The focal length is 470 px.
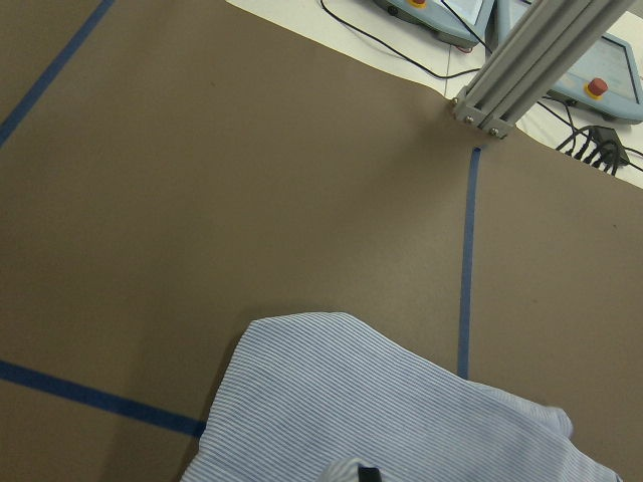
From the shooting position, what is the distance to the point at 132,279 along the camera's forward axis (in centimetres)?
33.2

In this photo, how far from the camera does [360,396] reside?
0.341 meters

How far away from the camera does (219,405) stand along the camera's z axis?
0.304 meters

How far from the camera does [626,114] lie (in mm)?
796

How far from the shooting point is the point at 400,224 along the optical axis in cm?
43.3

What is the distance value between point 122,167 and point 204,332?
15.1 centimetres

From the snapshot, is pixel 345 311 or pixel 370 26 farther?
pixel 370 26

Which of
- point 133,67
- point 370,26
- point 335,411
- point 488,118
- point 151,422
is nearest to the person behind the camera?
point 151,422

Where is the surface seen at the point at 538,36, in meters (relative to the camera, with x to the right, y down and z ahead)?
(0.198, -0.190, 0.427)

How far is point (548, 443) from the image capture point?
0.371 m

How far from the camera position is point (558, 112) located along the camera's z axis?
30.82 inches

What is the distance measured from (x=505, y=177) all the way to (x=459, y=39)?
358mm

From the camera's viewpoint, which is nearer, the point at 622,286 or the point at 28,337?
the point at 28,337

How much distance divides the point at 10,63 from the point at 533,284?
19.76 inches

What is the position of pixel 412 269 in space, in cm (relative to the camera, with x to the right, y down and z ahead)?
(8.0, 2.3, 41.4)

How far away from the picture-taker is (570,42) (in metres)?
0.424

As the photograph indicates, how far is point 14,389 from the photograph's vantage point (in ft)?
0.919

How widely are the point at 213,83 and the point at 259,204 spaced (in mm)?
135

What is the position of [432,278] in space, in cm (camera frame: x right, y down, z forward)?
(9.8, 3.1, 41.5)

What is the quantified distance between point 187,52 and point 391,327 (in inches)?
12.56

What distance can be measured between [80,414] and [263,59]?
1.177 feet

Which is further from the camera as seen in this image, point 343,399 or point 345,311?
point 345,311

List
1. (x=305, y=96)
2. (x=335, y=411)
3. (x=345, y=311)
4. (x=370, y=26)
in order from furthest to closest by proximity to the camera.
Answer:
(x=370, y=26), (x=305, y=96), (x=345, y=311), (x=335, y=411)
